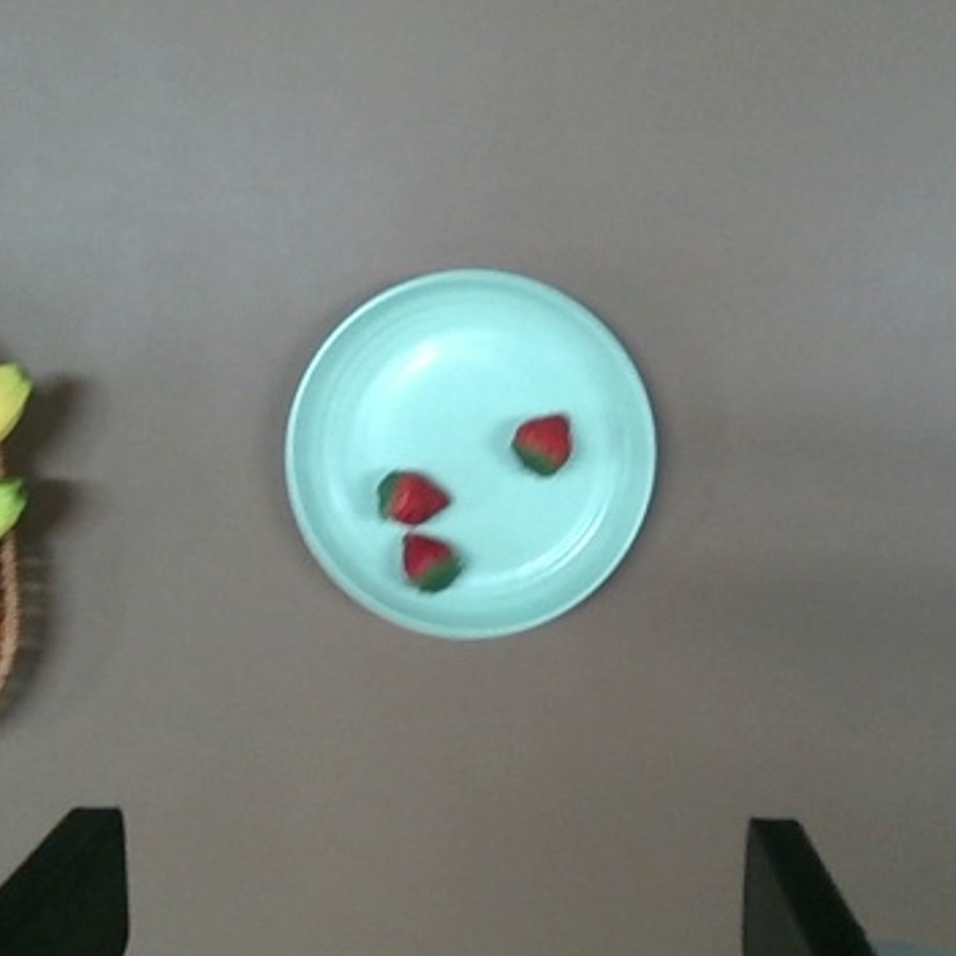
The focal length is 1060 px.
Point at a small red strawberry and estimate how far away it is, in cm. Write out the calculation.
Location: (414, 498)
Edge pixels: (378, 498), (449, 498)
Span in the image = 449 - 378 = 71 px
Real span ~ 3.9 cm
Depth = focal length * real span / span in the image = 1060 * 3.9 / 71 = 58.2 cm
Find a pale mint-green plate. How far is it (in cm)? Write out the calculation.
Location: (425, 381)
Edge pixels: (286, 453), (655, 453)
Span in the image = 655 - 286 = 369 px
Real span ~ 20.1 cm
Depth = focal length * real span / span in the image = 1060 * 20.1 / 369 = 57.7 cm
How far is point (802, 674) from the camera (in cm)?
61.6
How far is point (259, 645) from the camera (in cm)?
61.3
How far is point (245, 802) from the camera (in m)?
0.629
